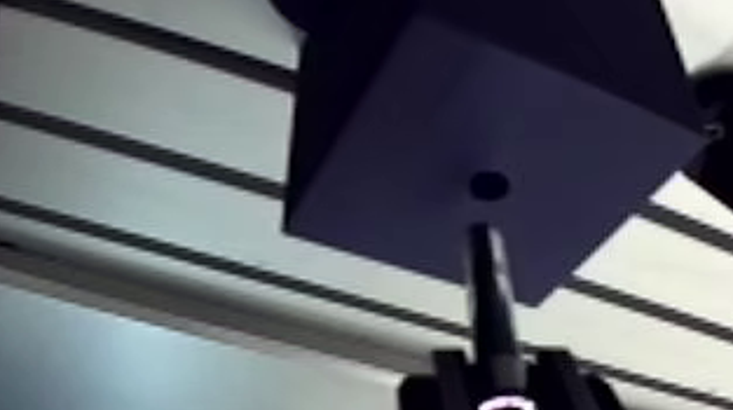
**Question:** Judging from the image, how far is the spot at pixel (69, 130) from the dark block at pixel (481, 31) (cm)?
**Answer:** 17.4 cm

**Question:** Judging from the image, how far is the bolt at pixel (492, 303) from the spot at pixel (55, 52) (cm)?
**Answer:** 16.4 cm

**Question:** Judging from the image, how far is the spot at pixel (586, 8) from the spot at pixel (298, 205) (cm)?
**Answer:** 8.2 cm

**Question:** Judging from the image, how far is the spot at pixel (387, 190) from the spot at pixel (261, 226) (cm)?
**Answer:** 13.0 cm

